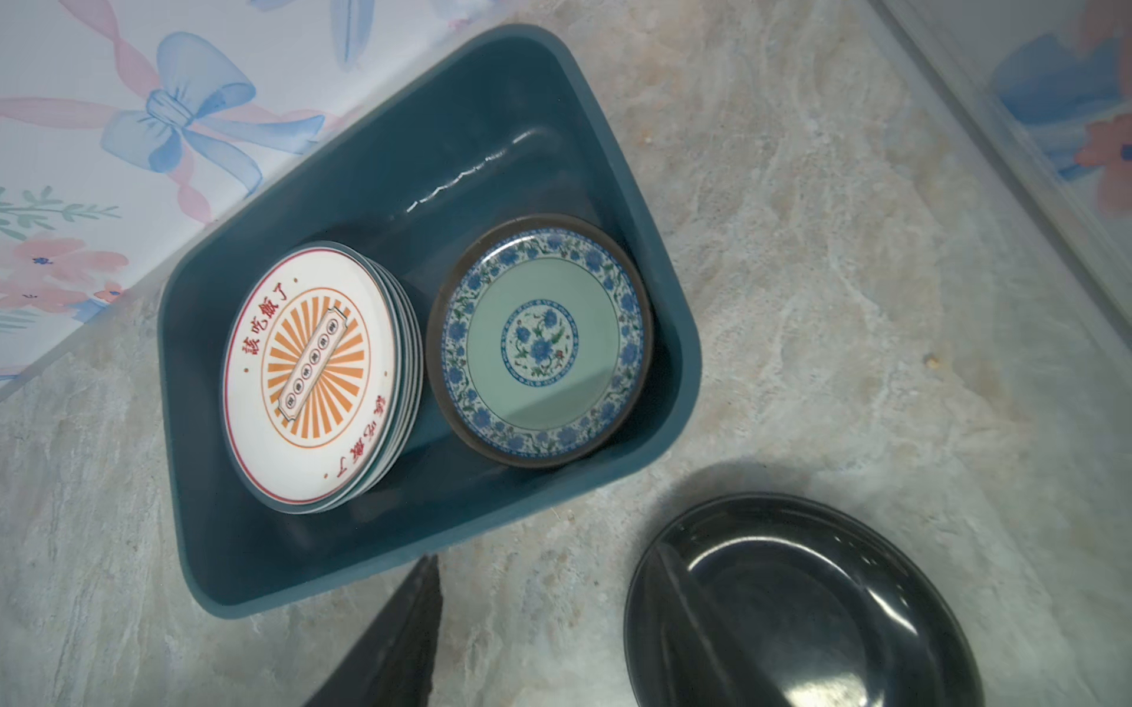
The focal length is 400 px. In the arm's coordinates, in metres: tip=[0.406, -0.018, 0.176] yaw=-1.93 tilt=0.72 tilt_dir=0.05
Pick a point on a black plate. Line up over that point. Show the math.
Black plate: pixel (796, 612)
Going straight down, the gripper lands at: (629, 491)
Error right in the image ≈ 0.085 m
Error up in the image ≈ -0.052 m
Image right, in the arm's axes = (cos(yaw), sin(yaw)) = (cos(-1.93), sin(-1.93)) = (-0.352, -0.936)
Image up, in the arm's axes = (-sin(yaw), cos(yaw)) = (0.936, -0.352)
Move = error right * image right + error up * image up = 0.085 * (-0.352, -0.936) + (-0.052) * (0.936, -0.352) = (-0.079, -0.061) m
Target = tip + move = (0.406, -0.018) + (-0.079, -0.061) = (0.327, -0.079) m
Length of the move = sqrt((-0.079)^2 + (-0.061)^2) = 0.100 m
Lined up before moving (within 0.02 m)? 0.100 >= 0.02, so no
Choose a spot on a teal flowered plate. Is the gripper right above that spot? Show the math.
Teal flowered plate: pixel (539, 342)
Going straight down, the gripper lands at: (629, 491)
Error right in the image ≈ -0.053 m
Error up in the image ≈ 0.087 m
Image right, in the arm's axes = (cos(yaw), sin(yaw)) = (cos(-1.93), sin(-1.93)) = (-0.352, -0.936)
Image up, in the arm's axes = (-sin(yaw), cos(yaw)) = (0.936, -0.352)
Move = error right * image right + error up * image up = -0.053 * (-0.352, -0.936) + 0.087 * (0.936, -0.352) = (0.100, 0.019) m
Target = tip + move = (0.406, -0.018) + (0.100, 0.019) = (0.506, 0.001) m
Length of the move = sqrt(0.100^2 + 0.019^2) = 0.102 m
Lined up (within 0.02 m)? 0.102 >= 0.02, so no
